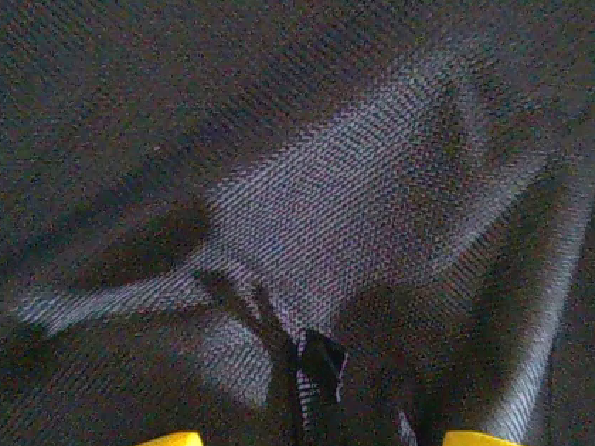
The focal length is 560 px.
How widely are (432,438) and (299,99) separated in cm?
7.0

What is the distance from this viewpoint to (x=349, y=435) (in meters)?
0.11

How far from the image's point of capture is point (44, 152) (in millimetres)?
94

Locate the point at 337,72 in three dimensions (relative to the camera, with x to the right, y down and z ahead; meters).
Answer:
(0.007, -0.025, 0.095)

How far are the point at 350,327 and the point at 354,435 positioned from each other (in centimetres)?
2.1

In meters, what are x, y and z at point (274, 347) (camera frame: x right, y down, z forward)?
(-0.004, 0.024, 0.104)

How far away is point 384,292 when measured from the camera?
106mm

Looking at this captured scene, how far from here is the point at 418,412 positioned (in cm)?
10.9

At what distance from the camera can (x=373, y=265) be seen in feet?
0.34

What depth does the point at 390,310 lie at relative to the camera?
0.11 meters

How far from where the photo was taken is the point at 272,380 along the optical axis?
0.10 m

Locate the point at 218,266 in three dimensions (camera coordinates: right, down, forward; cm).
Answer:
(-1.4, 0.8, 10.0)

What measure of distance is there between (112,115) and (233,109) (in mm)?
20

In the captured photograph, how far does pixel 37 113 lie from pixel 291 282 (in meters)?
0.05

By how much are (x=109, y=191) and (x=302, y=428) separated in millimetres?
56

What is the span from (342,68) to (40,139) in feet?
0.17

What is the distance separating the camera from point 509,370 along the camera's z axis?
0.10 meters

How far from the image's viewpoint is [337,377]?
106 millimetres
